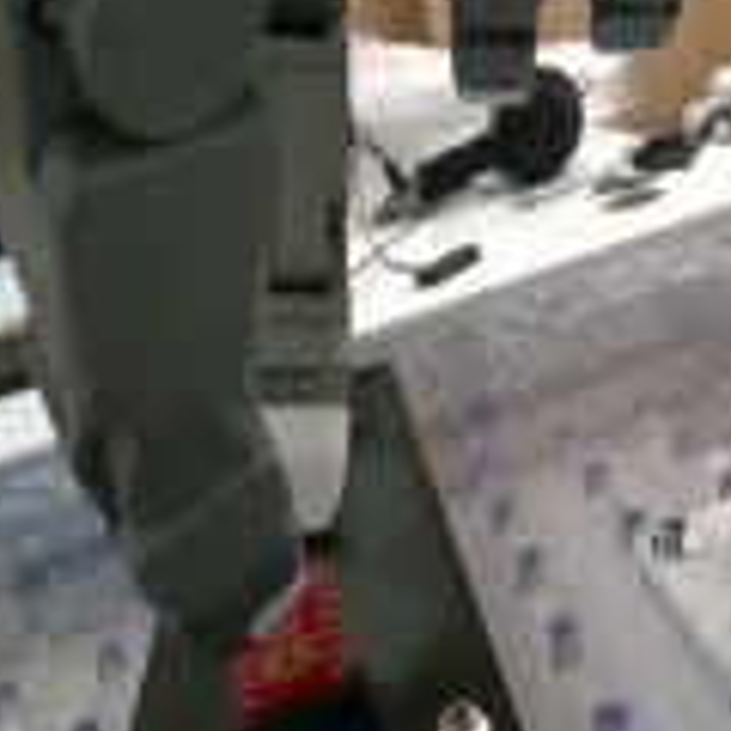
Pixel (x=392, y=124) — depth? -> 103.6 centimeters
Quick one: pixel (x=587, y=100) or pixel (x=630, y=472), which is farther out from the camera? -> pixel (x=587, y=100)
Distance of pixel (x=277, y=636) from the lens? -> 14.6 centimeters
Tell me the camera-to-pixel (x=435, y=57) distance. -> 104.2 centimeters
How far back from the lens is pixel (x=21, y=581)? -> 26.4 centimeters
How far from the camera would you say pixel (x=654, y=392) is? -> 24.1 centimeters
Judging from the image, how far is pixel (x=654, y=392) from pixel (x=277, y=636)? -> 14.1 centimeters
